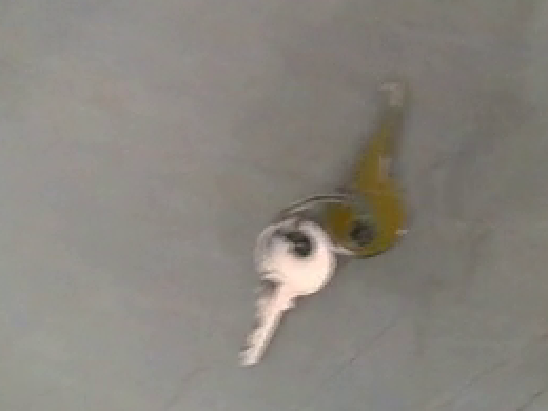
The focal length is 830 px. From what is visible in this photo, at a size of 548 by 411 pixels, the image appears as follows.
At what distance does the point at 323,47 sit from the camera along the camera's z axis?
0.452 feet

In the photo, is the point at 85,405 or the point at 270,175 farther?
the point at 85,405

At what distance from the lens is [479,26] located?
5.21 inches

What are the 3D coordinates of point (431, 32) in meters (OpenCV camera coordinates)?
(0.026, -0.028, 0.134)

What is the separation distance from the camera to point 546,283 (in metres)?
0.142

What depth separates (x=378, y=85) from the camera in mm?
138

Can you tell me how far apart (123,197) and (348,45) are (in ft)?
0.162

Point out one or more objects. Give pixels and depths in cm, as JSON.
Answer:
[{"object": "keys", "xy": [334, 235], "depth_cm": 14.5}]

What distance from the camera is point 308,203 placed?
0.145 meters

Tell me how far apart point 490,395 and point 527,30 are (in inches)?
2.53

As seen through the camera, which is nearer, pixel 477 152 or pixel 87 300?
pixel 477 152

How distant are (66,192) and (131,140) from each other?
0.017 metres

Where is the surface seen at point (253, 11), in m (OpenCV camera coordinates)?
(-0.003, -0.033, 0.138)

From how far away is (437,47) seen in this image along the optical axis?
13.5 cm

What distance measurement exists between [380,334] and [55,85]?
0.074 m

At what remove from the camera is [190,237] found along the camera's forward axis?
15.2 centimetres

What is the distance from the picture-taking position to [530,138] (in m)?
0.136
